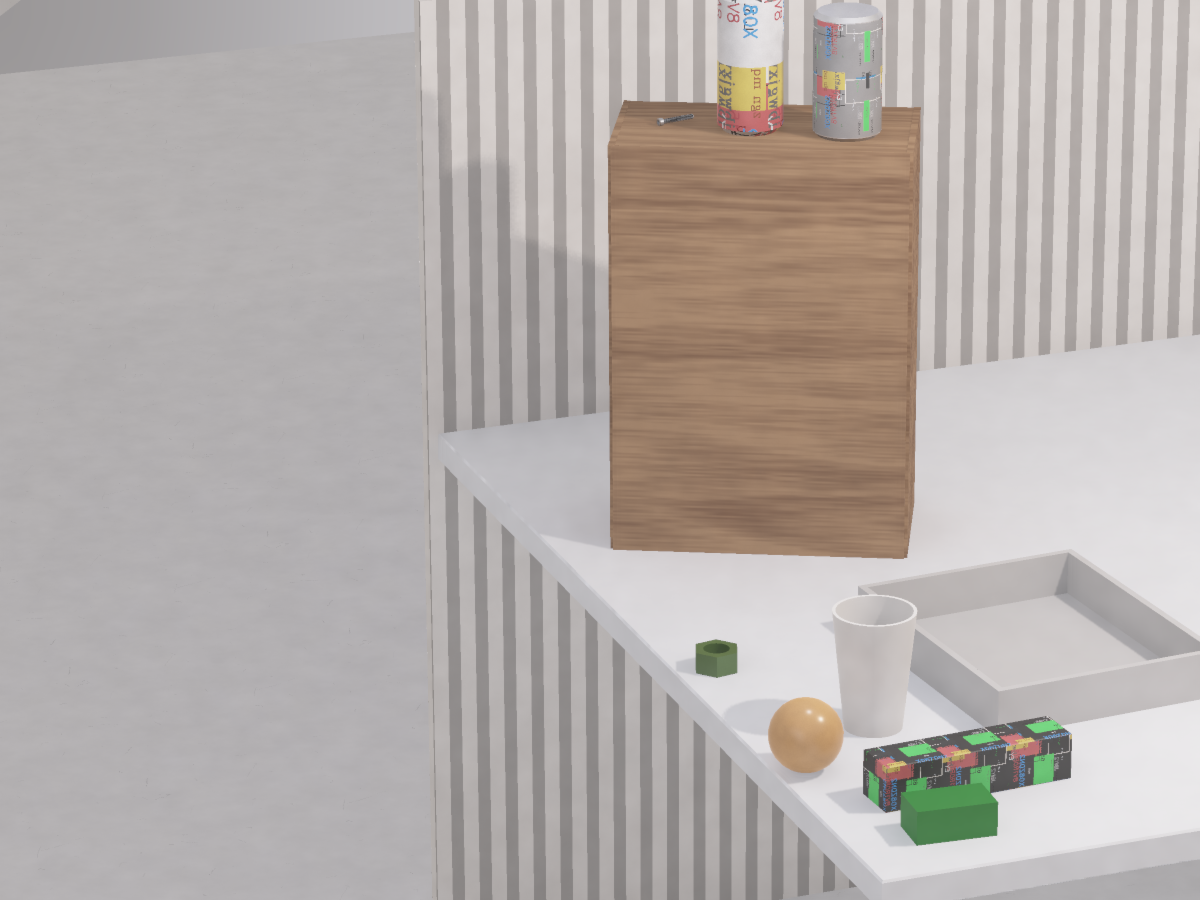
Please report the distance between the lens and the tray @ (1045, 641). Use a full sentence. Along the camera's viewing axis, the tray @ (1045, 641) is 15.1 ft out.
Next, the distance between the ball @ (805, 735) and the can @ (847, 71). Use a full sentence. From the ball @ (805, 735) to the can @ (847, 71) it is 2.4 ft.
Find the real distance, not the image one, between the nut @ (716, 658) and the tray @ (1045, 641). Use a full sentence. The straight-line distance between the nut @ (716, 658) and the tray @ (1045, 641) is 1.0 ft.
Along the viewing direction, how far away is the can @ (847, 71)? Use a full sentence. In camera coordinates, the can @ (847, 71) has a depth of 15.4 ft.
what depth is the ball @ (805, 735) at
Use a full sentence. The ball @ (805, 735) is at a depth of 14.1 ft.
